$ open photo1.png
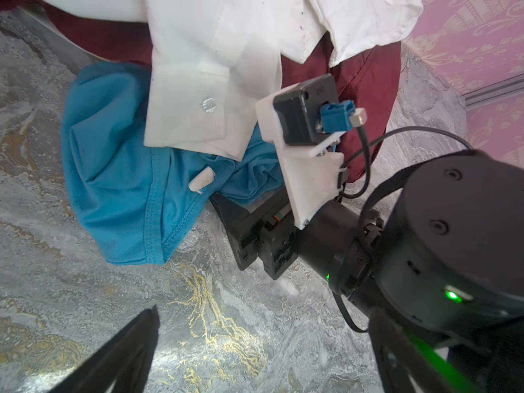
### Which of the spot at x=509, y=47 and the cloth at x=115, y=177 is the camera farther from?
the spot at x=509, y=47

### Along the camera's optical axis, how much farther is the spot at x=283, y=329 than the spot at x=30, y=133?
~10.4 centimetres

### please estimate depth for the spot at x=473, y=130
~69.2 centimetres

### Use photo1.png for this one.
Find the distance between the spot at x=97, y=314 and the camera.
~18.5 centimetres

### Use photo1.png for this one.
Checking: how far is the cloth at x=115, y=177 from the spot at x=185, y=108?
~7.3 centimetres

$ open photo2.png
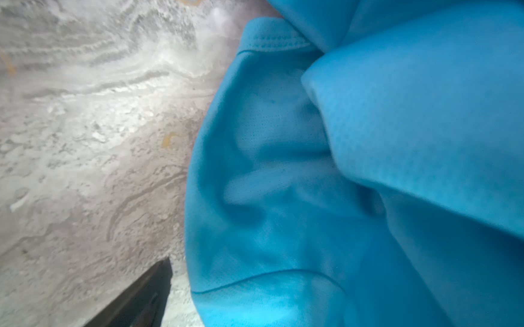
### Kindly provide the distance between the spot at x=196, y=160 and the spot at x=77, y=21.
~7.9 centimetres

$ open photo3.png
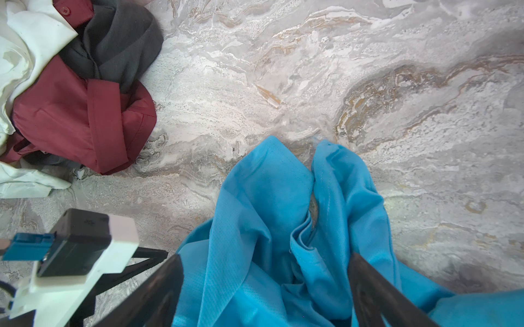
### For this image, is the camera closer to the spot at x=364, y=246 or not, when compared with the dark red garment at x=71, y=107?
yes

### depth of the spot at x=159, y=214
~28.7 centimetres

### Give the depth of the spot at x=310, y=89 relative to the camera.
~24.3 centimetres

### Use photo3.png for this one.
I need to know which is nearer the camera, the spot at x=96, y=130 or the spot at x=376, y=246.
the spot at x=376, y=246

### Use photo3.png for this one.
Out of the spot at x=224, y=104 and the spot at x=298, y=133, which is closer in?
the spot at x=298, y=133

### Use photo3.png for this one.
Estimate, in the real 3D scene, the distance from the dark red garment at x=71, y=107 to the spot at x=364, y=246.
~39.4 centimetres

